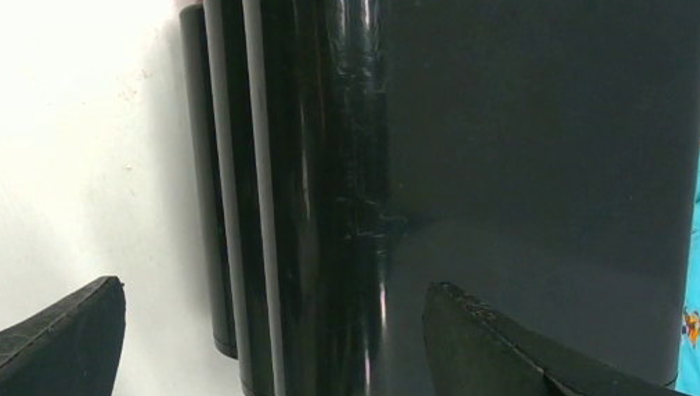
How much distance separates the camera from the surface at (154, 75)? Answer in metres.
Approximately 0.334 metres.
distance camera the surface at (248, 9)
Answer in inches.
I'd say 8.0 inches.
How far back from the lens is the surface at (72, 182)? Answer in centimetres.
32.4 centimetres from the camera.
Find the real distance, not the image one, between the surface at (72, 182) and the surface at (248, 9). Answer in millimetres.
~180 millimetres
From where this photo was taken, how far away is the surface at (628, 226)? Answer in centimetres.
About 25.0 centimetres from the camera.
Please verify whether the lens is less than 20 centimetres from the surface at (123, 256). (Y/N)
N.
